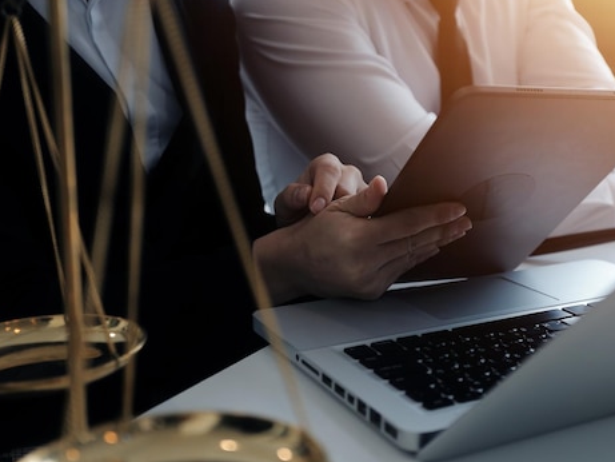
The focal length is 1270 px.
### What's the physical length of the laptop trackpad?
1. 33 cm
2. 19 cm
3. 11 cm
3

